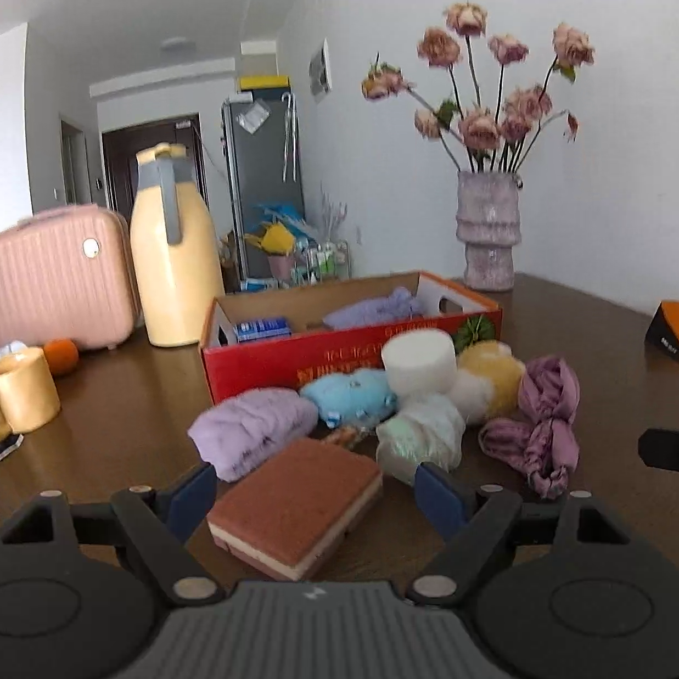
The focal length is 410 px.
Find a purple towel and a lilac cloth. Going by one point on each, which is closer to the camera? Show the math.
Purple towel: at (379, 310), depth ≈ 56.7 cm
Lilac cloth: at (540, 447), depth ≈ 25.8 cm
Compare the depths: 25.8 < 56.7
Closer: lilac cloth
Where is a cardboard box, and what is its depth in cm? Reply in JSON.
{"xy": [318, 350], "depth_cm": 40.1}
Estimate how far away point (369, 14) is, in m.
1.284
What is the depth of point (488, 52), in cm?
77.5
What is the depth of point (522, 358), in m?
0.470
